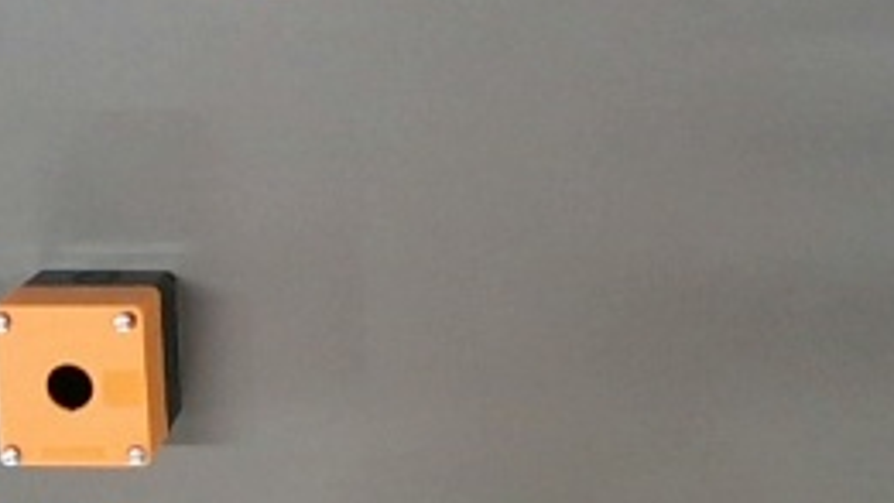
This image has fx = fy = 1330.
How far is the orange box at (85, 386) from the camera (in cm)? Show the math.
Physical size ≈ 9.0 cm
Endpoints: (85, 272), (85, 467)
Size in the image = 467 − 272 = 195 px
Depth = focal length × physical size / size in the image = 1330 × 9.0 / 195 = 61.4 cm
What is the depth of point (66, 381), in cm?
61.1
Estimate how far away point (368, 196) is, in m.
0.65
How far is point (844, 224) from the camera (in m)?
0.64
